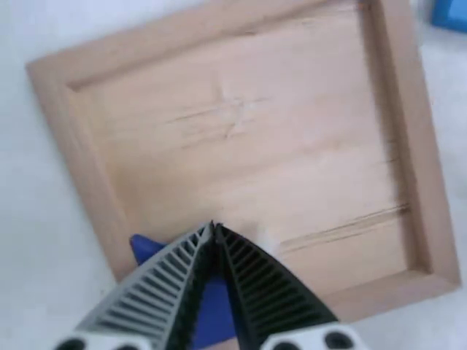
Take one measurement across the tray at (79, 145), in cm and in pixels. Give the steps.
Actual span ~ 12.6 cm
Edge pixels: (81, 200), (433, 131)
Apparent span = sqrt((433 - 81)**2 + (200 - 131)**2) = 359 px
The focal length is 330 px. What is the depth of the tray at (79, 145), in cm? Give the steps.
Distance from the camera = focal length * actual span / apparent span = 330 * 12.6 / 359 = 11.6 cm
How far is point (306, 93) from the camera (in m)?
0.113
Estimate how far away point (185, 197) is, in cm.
11.8
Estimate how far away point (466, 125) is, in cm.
11.7
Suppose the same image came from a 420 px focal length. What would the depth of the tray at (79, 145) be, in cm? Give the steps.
Distance from the camera = focal length * actual span / apparent span = 420 * 12.6 / 359 = 14.7 cm
